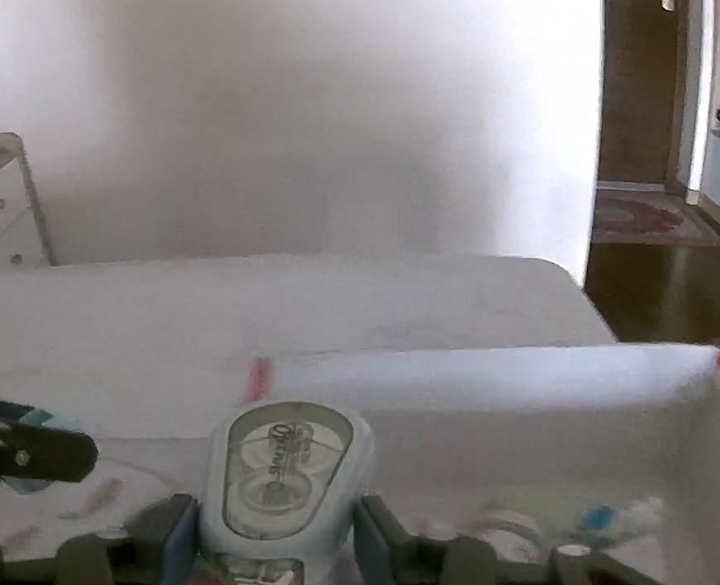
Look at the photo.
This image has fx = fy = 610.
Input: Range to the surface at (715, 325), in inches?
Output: 74.0 inches
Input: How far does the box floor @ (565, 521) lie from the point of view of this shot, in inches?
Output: 13.4 inches
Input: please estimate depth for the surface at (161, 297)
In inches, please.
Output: 23.7 inches
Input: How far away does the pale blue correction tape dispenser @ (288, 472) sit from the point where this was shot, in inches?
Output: 5.3 inches
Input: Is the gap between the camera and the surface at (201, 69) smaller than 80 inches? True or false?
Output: true
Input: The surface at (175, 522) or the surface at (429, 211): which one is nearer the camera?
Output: the surface at (175, 522)
